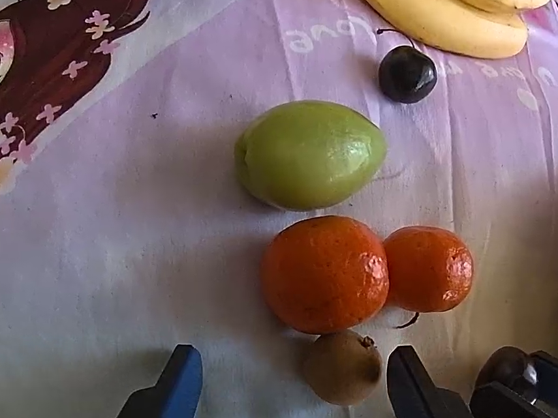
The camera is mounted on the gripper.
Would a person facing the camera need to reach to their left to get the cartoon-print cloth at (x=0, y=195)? no
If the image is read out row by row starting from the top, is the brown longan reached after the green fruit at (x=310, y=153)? yes
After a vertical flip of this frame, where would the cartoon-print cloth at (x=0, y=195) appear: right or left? left
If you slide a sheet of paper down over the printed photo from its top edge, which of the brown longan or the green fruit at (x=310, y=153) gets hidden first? the green fruit
